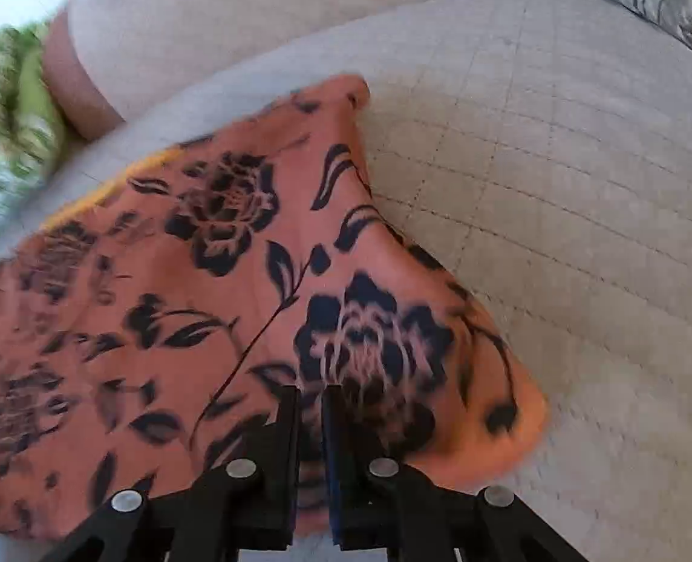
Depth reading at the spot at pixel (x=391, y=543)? Relative to the camera, the spot at pixel (x=391, y=543) sits at a depth of 6.3 cm.
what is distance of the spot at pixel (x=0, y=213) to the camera The distance from the camera to the spot at pixel (x=0, y=213) is 34.4 cm.
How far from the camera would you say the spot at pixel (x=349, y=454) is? From the viewpoint of this photo, the spot at pixel (x=349, y=454) is 8.2 cm away.
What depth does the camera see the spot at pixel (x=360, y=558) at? The spot at pixel (x=360, y=558) lies at roughly 11.2 cm from the camera.
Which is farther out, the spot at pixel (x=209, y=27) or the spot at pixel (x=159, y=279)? In terms of distance to the camera, between the spot at pixel (x=209, y=27) and the spot at pixel (x=159, y=279) the larger belongs to the spot at pixel (x=209, y=27).
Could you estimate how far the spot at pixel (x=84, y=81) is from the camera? The spot at pixel (x=84, y=81) has a depth from the camera of 37.0 cm.
